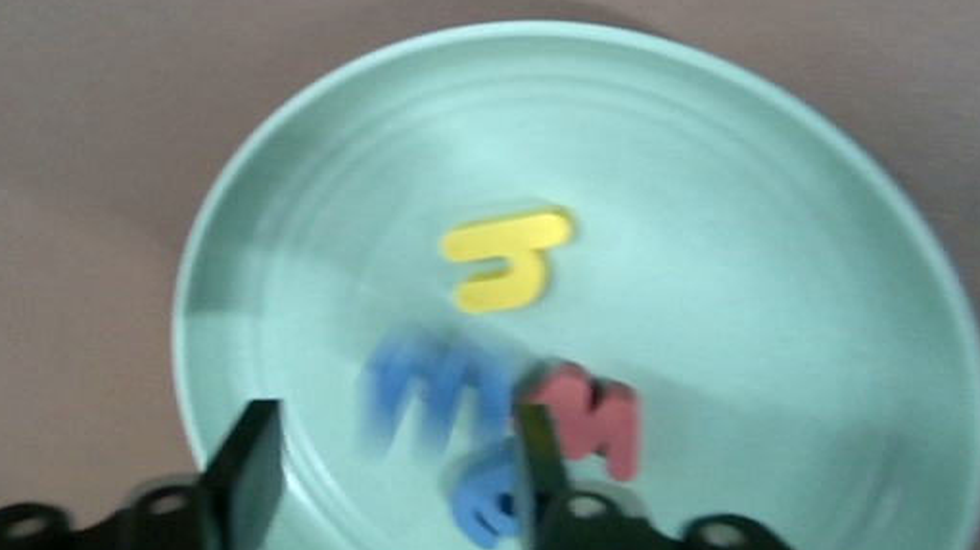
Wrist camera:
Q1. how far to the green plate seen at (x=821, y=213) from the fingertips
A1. 4.4 in.

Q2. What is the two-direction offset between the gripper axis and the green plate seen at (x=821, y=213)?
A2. Right: 3.8 in, up: 2.1 in.

